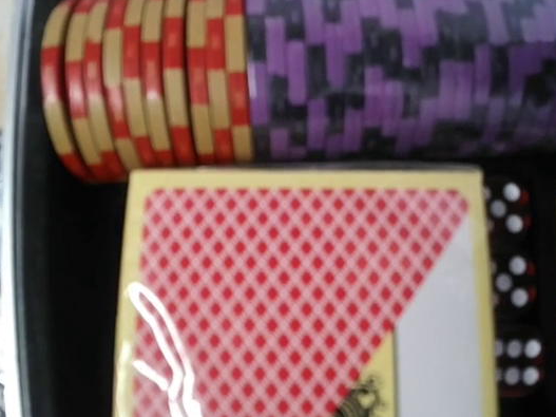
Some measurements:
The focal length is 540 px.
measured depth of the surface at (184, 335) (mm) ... 87
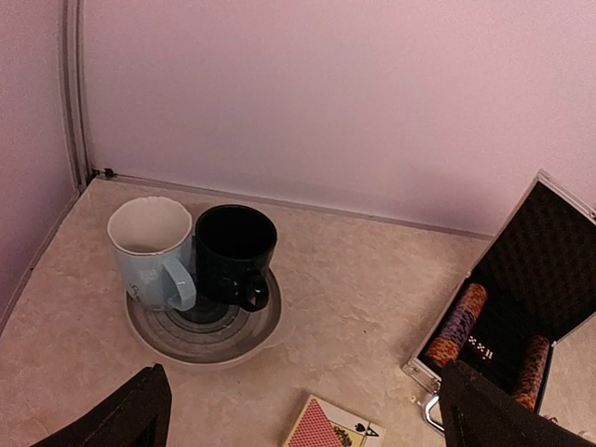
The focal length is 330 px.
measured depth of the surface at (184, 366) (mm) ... 293
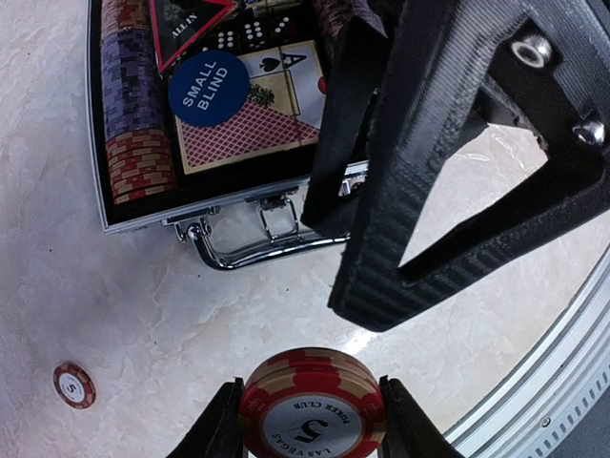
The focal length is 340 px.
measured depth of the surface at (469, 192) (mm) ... 211
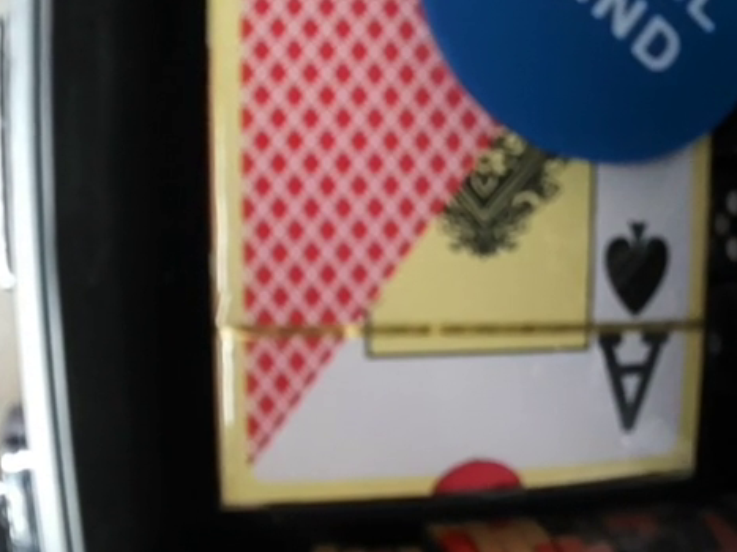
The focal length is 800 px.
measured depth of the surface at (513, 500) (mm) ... 104
